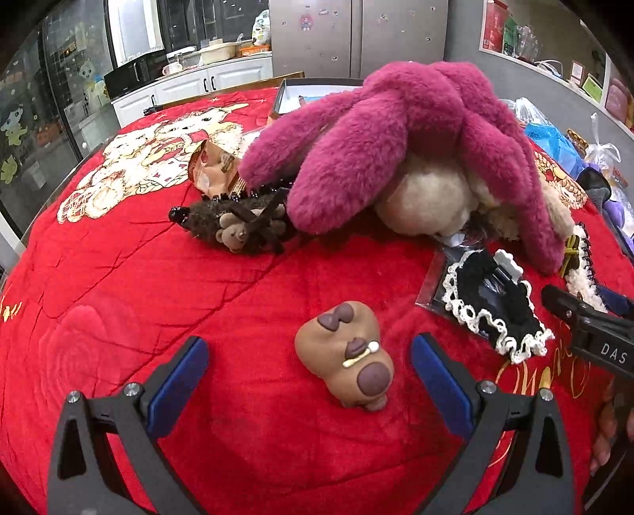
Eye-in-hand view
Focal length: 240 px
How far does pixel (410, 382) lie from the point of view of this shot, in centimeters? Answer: 10 cm
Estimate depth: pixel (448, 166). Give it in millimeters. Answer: 112 mm
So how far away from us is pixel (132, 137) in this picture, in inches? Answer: 13 in
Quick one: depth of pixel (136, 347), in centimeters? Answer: 11 cm
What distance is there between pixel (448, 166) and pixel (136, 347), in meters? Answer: 0.20 m
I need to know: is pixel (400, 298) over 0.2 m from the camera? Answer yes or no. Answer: no
